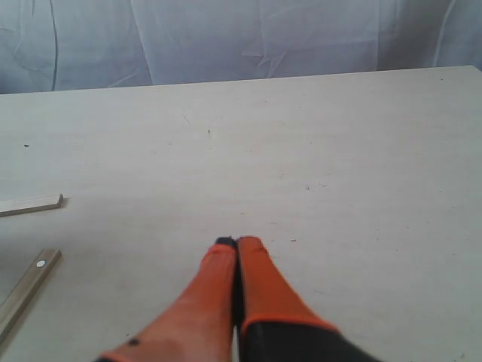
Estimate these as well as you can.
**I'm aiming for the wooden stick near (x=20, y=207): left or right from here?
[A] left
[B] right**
[A] left

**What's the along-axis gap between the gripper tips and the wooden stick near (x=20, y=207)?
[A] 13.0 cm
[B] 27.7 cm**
[B] 27.7 cm

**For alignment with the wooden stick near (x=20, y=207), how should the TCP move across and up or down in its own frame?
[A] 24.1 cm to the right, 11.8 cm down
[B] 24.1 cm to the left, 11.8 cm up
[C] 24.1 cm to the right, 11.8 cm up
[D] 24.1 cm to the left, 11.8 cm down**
[D] 24.1 cm to the left, 11.8 cm down

